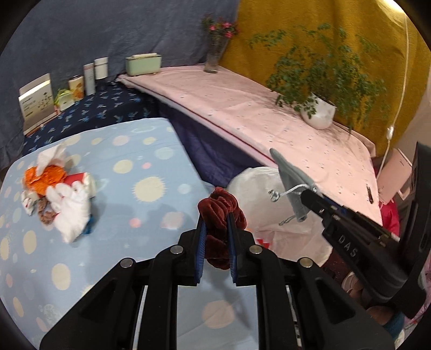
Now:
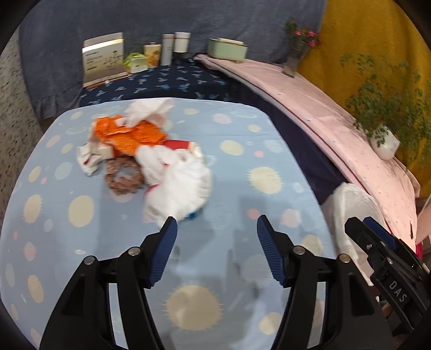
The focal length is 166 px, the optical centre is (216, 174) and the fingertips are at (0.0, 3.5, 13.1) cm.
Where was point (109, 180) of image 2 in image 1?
[40, 215]
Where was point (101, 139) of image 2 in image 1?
[29, 187]
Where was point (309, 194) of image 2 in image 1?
[199, 192]
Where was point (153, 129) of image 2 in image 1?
[58, 170]
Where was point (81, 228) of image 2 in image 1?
[31, 254]
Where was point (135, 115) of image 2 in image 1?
[40, 166]
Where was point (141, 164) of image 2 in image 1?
[50, 201]
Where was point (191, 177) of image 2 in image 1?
[77, 203]
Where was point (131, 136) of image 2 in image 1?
[42, 181]
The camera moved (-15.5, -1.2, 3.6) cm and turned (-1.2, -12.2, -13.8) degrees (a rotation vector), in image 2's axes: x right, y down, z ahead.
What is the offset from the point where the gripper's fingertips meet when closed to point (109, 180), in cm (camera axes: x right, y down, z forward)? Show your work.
Same point in image 1: (40, 215)
Lens distortion: too large to triangulate
Depth by eye ≈ 21.3 cm
Right of the camera ≈ -16.2 cm
Down from the camera ≈ 0.8 cm
From the fingertips = (right, down, depth) − fingertips = (-16.2, 0.8, 21.3) − (0.0, 3.5, 13.1) = (-16.2, -2.7, 8.2) cm
Would the fingertips close on that exact spot? no
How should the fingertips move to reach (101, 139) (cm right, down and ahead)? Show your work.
Same point in image 1: (29, 187)
Lens distortion: too large to triangulate
Depth by eye ≈ 20.1 cm
Right of the camera ≈ -17.2 cm
Down from the camera ≈ -5.3 cm
From the fingertips = (right, down, depth) − fingertips = (-17.2, -5.3, 20.1) − (0.0, 3.5, 13.1) = (-17.2, -8.8, 7.0) cm
Would the fingertips close on that exact spot? no
